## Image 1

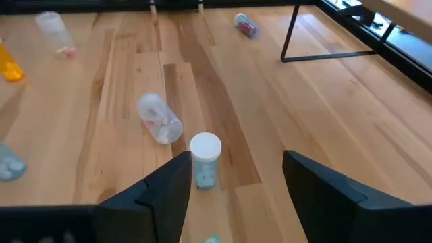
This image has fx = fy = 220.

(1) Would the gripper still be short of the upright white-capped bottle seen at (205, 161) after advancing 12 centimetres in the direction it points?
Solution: Nope.
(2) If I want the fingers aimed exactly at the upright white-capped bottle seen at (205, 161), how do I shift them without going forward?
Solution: 2.3 centimetres left, 3.9 centimetres down.
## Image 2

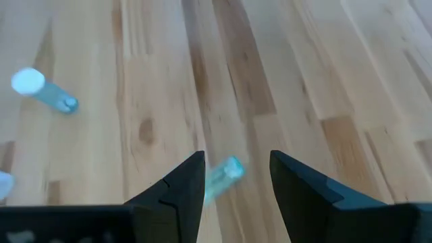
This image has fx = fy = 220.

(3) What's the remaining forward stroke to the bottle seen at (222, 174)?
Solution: 9.0 centimetres.
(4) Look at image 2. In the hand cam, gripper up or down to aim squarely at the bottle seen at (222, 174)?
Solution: Down.
